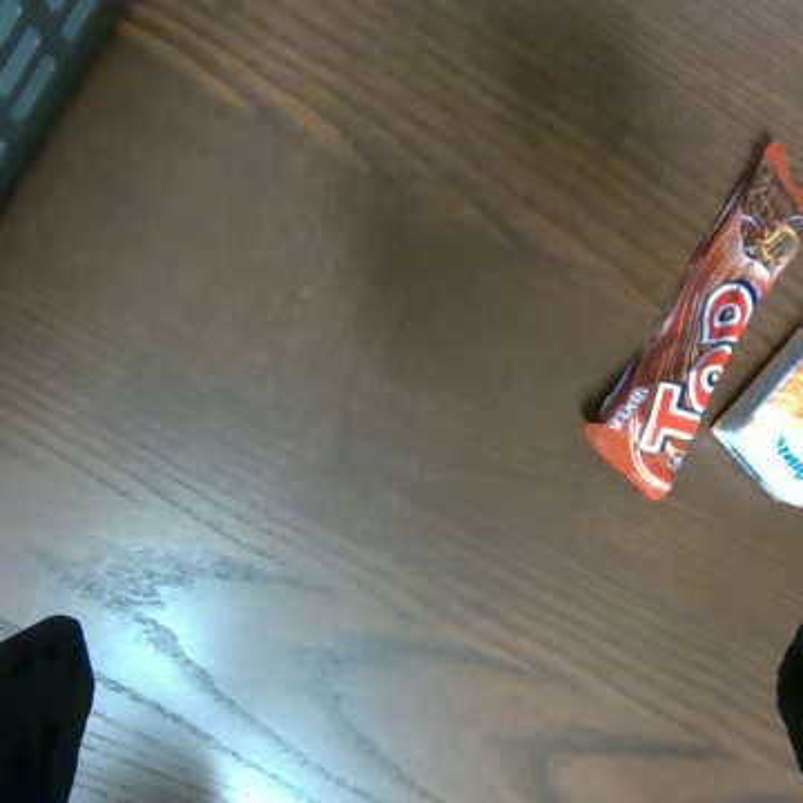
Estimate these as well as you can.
[INFO] the orange-and-white packet at (654, 409) along-axis offset from the jaw tips: 22.0 cm
[INFO] gripper lateral delta to the orange-and-white packet at (654, 409): Right: 9.8 cm
